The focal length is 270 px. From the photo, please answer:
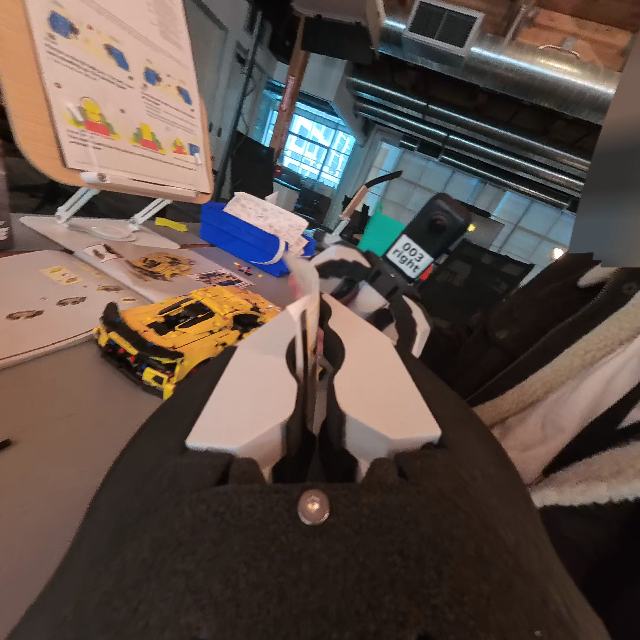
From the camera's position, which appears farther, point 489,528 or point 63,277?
point 63,277

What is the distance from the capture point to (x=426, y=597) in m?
0.04

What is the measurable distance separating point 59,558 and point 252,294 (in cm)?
37.7

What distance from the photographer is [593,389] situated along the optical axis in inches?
10.20

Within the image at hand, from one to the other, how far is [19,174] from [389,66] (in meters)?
5.33

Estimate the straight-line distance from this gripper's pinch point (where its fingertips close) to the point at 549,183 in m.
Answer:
6.79

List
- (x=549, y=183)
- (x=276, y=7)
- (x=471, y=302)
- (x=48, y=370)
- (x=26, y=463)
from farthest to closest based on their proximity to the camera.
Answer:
(x=549, y=183) > (x=471, y=302) > (x=276, y=7) > (x=48, y=370) > (x=26, y=463)

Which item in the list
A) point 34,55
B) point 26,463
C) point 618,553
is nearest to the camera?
point 618,553

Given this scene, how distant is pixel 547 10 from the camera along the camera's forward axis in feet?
9.13

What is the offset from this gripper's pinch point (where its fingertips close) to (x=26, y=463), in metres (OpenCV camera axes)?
(-0.212, 0.118, 0.041)

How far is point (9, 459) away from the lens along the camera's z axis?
19.1cm

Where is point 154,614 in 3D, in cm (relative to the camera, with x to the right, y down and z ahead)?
(-2.4, 4.2, 3.8)

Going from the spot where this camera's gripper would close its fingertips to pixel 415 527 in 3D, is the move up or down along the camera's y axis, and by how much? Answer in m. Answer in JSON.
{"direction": "down", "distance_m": 0.051}

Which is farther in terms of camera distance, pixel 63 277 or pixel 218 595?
pixel 63 277

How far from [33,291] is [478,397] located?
573mm

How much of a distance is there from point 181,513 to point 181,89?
0.74 meters

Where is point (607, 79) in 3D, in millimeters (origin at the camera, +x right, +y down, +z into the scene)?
(2650, -2211, 2472)

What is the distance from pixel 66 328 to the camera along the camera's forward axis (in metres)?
0.30

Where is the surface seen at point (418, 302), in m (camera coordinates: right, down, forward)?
(0.093, -0.017, 0.255)

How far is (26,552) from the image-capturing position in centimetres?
15.8

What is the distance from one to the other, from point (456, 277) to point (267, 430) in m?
1.55

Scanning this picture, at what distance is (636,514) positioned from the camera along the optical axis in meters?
0.17

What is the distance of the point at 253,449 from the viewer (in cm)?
6.4

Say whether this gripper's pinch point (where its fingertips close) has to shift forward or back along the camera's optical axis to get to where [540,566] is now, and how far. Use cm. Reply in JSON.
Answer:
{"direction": "back", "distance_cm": 10.7}

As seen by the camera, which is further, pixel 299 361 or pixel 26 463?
pixel 26 463

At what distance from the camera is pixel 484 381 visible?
35.6 centimetres

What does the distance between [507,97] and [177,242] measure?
553.4 centimetres
